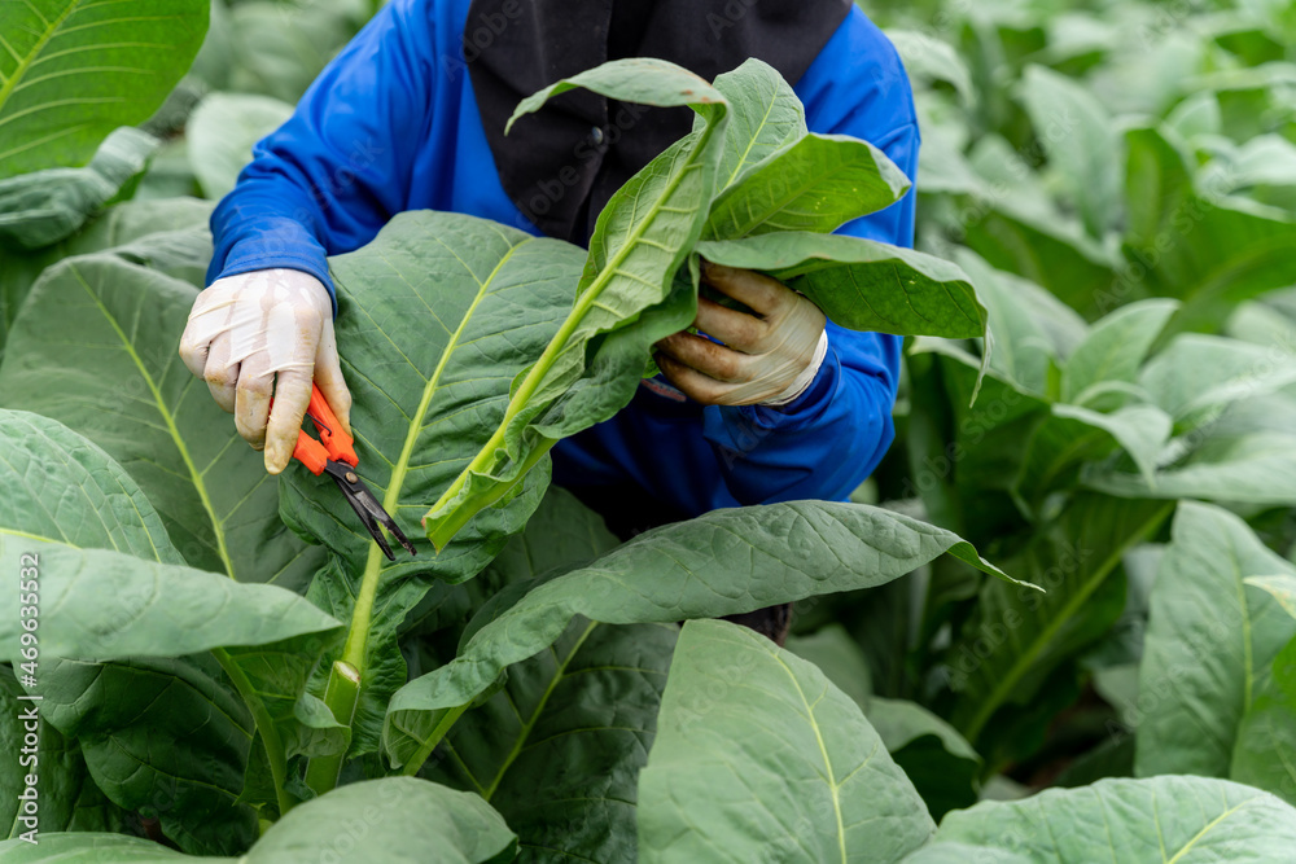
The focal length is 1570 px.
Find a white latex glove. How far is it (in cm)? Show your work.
Pixel: (266, 355)
Edge pixels: (243, 275), (292, 456)
Span in pixels = √((292 - 243)² + (456 - 275)²) = 188 px
Physical span ≈ 15.1 cm
Distance from the camera = focal length · physical span / span in pixels = 1570 · 15.1 / 188 = 126.1 cm
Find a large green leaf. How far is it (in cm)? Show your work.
Pixel: (674, 590)
Edge pixels: (394, 698), (949, 533)
Span in pixels = √((949 - 394)² + (698 - 533)²) = 579 px
Physical span ≈ 43.8 cm
Distance from the camera = focal length · physical span / span in pixels = 1570 · 43.8 / 579 = 118.8 cm
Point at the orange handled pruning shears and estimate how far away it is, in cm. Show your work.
Pixel: (344, 469)
Edge pixels: (311, 382), (394, 560)
Span in pixels = √((394 - 311)² + (560 - 382)²) = 196 px
Physical span ≈ 15.8 cm
Distance from the camera = focal length · physical span / span in pixels = 1570 · 15.8 / 196 = 126.6 cm
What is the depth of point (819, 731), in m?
1.171
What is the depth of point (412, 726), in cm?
120.1
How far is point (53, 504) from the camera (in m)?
1.124
